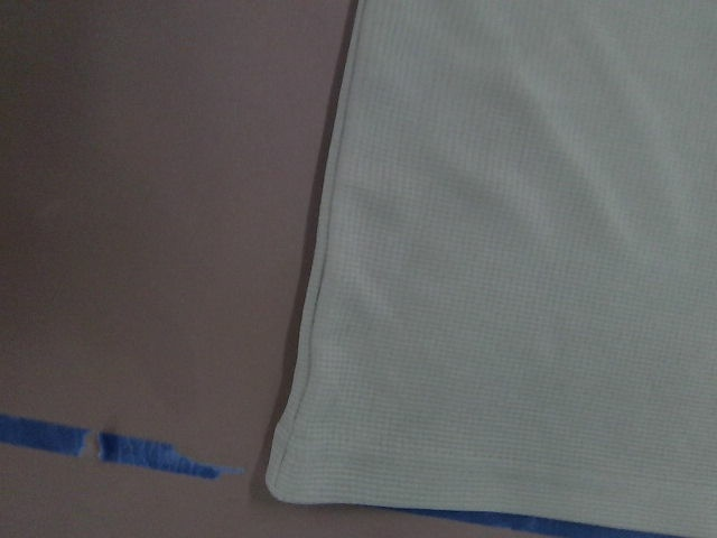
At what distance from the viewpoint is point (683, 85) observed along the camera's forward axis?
0.635 feet

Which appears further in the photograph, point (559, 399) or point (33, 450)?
point (559, 399)

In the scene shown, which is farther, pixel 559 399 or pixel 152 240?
pixel 559 399

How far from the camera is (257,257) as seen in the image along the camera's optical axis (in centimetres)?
17.8

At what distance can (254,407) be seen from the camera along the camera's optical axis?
18.2 centimetres

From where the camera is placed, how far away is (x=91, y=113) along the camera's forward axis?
0.168 metres

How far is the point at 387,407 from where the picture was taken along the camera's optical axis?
18.6 cm

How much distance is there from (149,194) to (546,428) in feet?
0.540

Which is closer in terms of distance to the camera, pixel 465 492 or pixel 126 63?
pixel 126 63

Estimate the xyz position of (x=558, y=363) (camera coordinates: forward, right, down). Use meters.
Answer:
(0.195, 0.075, 0.034)

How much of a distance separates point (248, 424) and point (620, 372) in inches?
5.52

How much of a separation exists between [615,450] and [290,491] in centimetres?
12.5

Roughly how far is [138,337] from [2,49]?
100 millimetres

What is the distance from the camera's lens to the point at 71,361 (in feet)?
0.565

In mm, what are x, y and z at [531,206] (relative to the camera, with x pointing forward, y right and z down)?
(189, 63, -24)

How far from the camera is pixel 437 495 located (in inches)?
7.50

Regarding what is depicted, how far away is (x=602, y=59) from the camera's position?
18.8 cm

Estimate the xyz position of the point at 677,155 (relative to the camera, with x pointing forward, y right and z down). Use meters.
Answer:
(0.195, 0.120, -0.044)

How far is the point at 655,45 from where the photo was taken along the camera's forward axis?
19.1cm

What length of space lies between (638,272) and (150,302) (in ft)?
0.580

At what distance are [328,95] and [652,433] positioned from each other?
17.7cm
